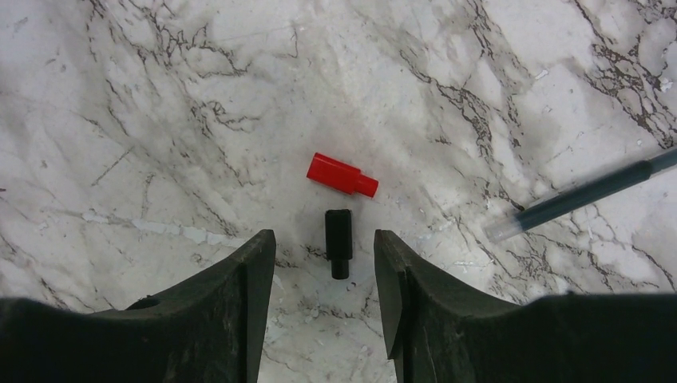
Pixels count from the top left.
3 in forward along the gripper axis — would that still leave it short of the red cap? Return JSON.
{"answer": false}

